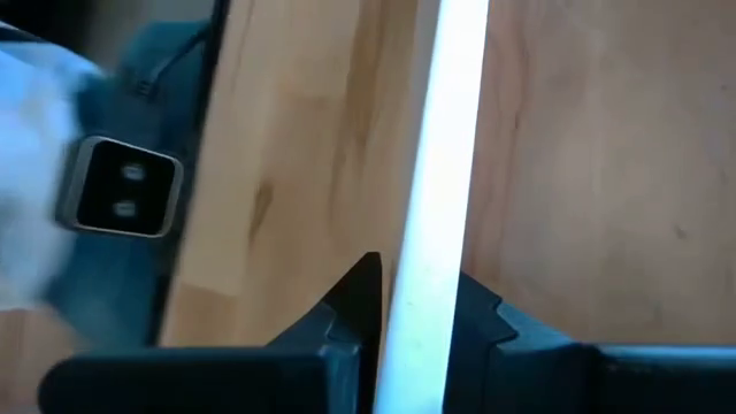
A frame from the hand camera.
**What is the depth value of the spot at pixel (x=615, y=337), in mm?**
Around 92 mm.

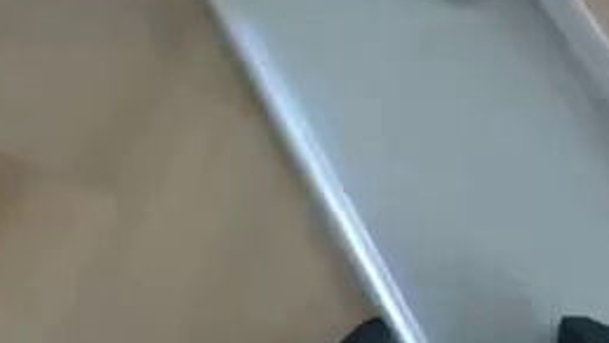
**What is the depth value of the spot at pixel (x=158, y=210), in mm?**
Around 122 mm.

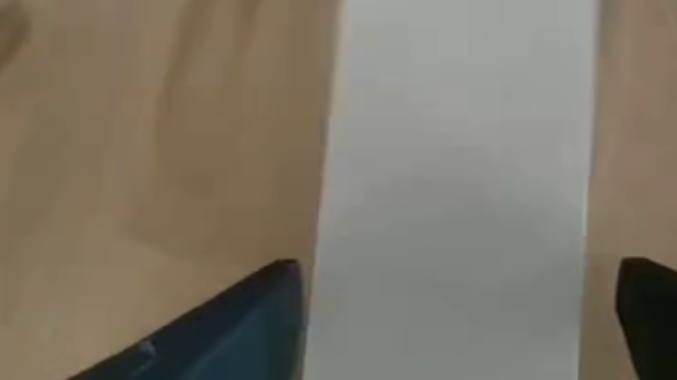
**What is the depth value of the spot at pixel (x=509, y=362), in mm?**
Around 118 mm.

